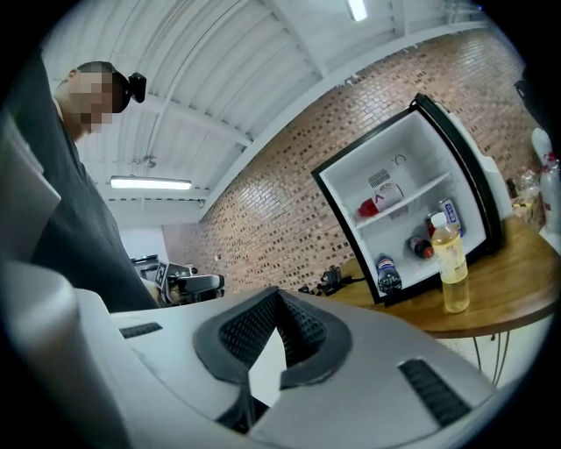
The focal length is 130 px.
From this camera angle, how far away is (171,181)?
1.662 m

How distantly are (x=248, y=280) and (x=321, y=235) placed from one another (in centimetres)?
159.7

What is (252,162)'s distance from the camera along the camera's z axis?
2.099 meters

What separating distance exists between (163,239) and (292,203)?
5.186 metres

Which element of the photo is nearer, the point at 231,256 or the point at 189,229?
the point at 231,256

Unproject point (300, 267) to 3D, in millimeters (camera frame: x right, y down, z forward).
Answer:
(281, 619, 1706)

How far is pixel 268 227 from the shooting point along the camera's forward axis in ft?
6.421

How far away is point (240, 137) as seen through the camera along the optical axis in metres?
1.913

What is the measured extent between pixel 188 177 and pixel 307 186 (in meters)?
2.392

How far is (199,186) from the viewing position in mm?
2727

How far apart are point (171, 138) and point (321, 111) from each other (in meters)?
2.184

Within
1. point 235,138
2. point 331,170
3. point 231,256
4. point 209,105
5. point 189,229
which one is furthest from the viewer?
point 189,229

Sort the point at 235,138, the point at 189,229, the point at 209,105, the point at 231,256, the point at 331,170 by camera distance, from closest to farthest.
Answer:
1. the point at 331,170
2. the point at 209,105
3. the point at 235,138
4. the point at 231,256
5. the point at 189,229

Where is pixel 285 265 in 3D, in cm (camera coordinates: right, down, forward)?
(8.7, 63.5, 183.3)

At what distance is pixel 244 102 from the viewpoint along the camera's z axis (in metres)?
1.497

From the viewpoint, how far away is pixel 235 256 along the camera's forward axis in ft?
7.998

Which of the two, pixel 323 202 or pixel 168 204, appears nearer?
pixel 323 202

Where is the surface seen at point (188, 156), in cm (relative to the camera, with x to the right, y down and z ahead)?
(-158.4, -113.0, 192.3)

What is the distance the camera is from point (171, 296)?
0.214m

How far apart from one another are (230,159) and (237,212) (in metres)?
1.112

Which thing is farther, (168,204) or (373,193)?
(168,204)

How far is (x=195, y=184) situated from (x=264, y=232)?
2.018 metres

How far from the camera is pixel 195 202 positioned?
10.344ft
